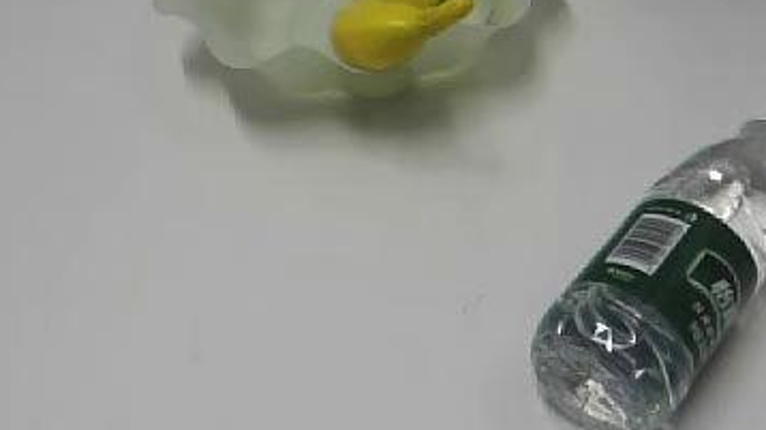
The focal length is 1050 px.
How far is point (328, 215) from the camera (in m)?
0.505
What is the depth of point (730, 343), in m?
0.437
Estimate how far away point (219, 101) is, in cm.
57.1
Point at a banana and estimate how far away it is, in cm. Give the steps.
Location: (375, 35)
Opposite edges: (401, 2), (404, 60)
Size in the image = √((404 - 401)² + (60 - 2)²) = 58 px
Actual size ≈ 2.6 cm
Distance from the camera = focal length × actual size / size in the image = 1050 × 2.6 / 58 = 47.1 cm
